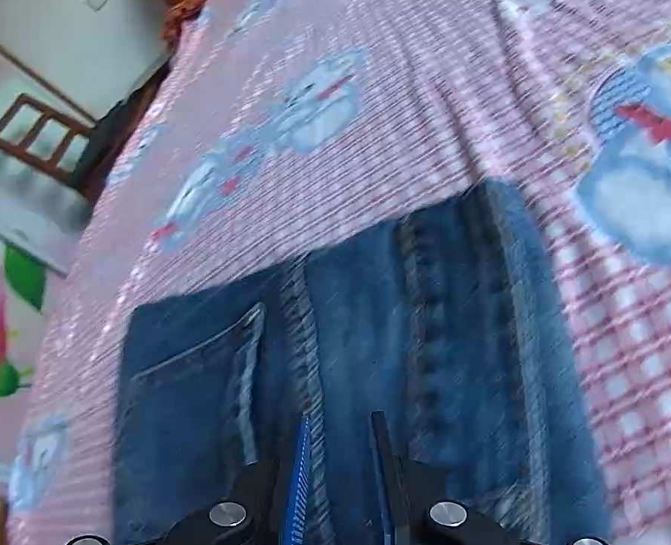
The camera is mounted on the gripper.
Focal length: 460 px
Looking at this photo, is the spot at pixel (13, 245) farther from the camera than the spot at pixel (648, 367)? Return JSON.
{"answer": true}
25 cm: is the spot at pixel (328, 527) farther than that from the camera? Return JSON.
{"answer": false}
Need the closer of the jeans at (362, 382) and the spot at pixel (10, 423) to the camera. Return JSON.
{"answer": "jeans at (362, 382)"}
